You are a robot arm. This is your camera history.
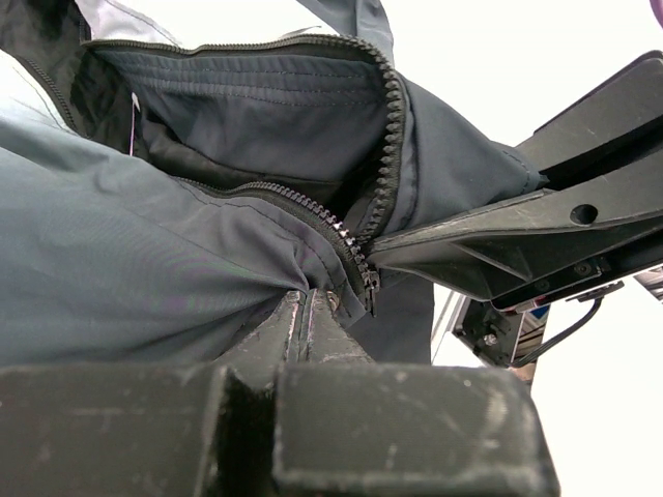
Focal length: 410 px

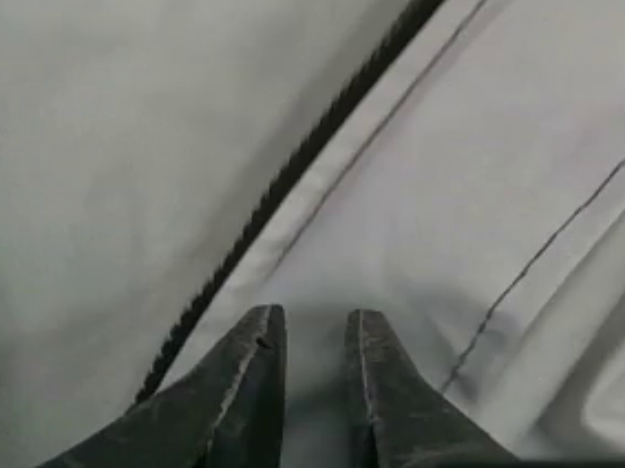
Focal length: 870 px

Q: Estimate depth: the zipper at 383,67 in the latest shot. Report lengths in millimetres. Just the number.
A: 181
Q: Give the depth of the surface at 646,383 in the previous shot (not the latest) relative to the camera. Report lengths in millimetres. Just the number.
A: 530
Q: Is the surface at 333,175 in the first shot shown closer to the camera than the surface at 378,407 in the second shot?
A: no
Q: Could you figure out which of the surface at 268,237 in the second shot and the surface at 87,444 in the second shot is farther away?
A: surface at 268,237 in the second shot
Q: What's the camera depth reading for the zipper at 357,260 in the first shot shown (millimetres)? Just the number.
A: 157
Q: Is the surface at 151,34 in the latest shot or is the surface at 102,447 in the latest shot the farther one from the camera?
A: surface at 151,34 in the latest shot
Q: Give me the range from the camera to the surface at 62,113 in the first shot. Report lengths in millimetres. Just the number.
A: 319
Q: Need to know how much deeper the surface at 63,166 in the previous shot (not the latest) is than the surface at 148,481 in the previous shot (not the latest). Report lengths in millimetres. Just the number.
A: 143
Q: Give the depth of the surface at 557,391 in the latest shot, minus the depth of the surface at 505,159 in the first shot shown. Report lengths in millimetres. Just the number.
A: 29
